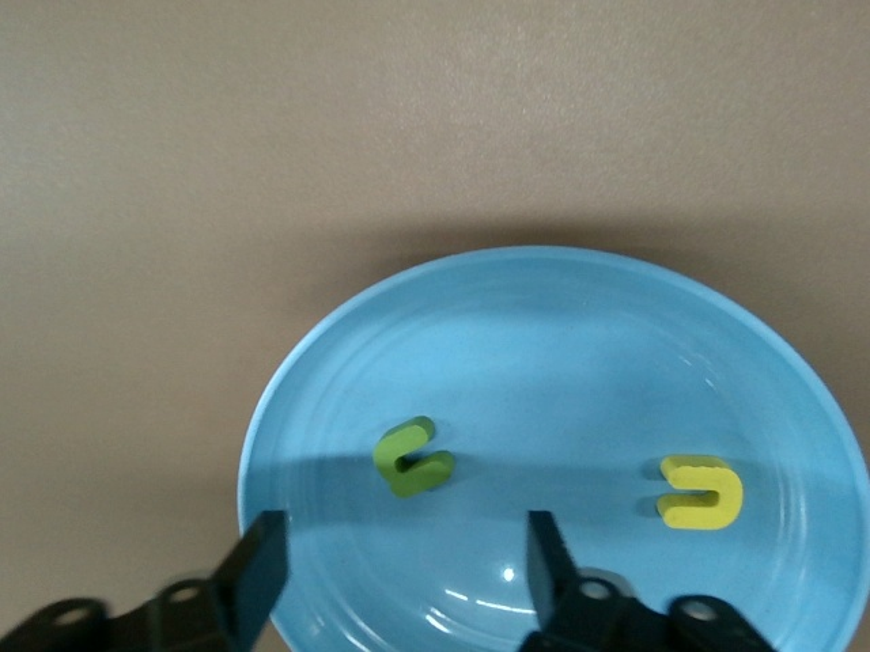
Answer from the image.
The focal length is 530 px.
Specify the displacement of the fingertips to the blue plate at <571, 340>, resolved along the gripper's left-right, up-down and forward-back axes. (Unit: cm) Use a full sentence.
The displacement from the fingertips to the blue plate at <571, 340> in the end-effector frame is 5.2 cm to the right, 5.9 cm up and 0.7 cm forward.
